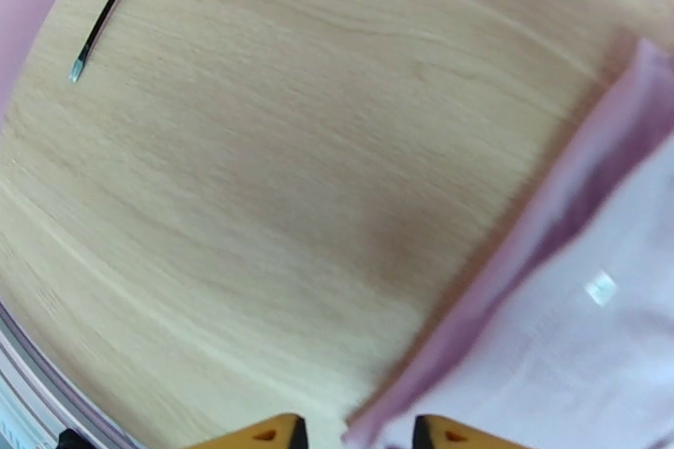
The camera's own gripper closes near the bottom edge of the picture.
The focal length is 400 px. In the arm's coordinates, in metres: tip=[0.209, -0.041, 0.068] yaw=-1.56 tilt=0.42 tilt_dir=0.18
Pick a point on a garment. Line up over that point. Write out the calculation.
Garment: pixel (584, 320)
Spot straight below the gripper: (373, 346)
Error right in the picture ≈ 0.090 m
Error up in the picture ≈ 0.009 m
Picture right, in the arm's axes = (cos(yaw), sin(yaw)) = (cos(-1.56), sin(-1.56)) = (0.011, -1.000)
Picture up, in the arm's axes = (-sin(yaw), cos(yaw)) = (1.000, 0.011)
Move = error right × picture right + error up × picture up = 0.090 × (0.011, -1.000) + 0.009 × (1.000, 0.011) = (0.010, -0.090) m
Target = tip + move = (0.209, -0.041) + (0.010, -0.090) = (0.219, -0.131) m
Length of the move = √(0.010² + (-0.090)²) = 0.091 m
Already lined up (within 0.02 m)? 0.091 ≥ 0.02, so no
